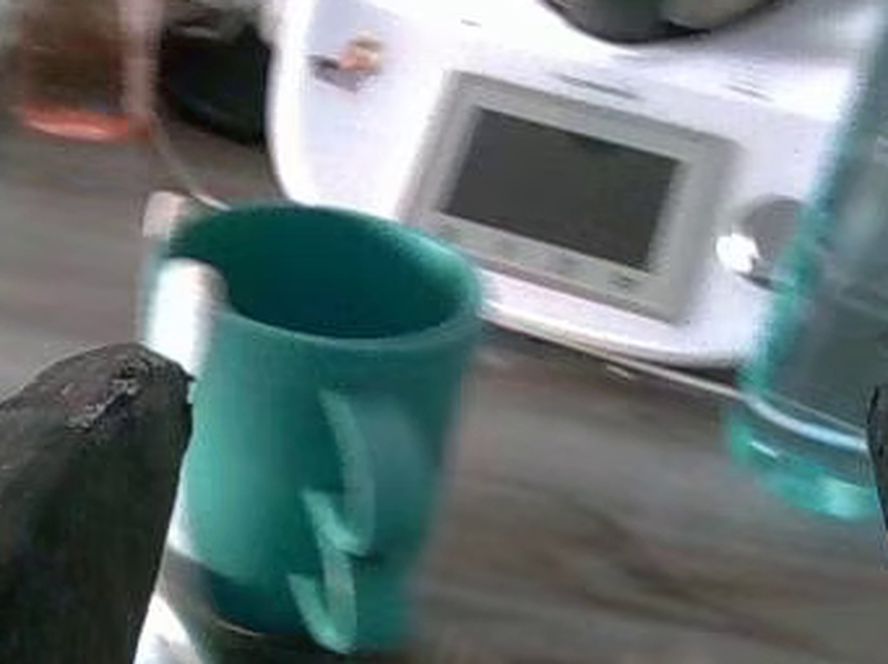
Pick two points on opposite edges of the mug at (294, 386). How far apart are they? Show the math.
Real size ≈ 11.2 cm
Edges: (236, 627), (337, 209)
Apparent size = sqrt((337 - 236)^2 + (627 - 209)^2) = 430 px
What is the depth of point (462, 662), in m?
0.268
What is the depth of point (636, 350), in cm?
41.3
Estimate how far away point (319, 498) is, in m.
0.226
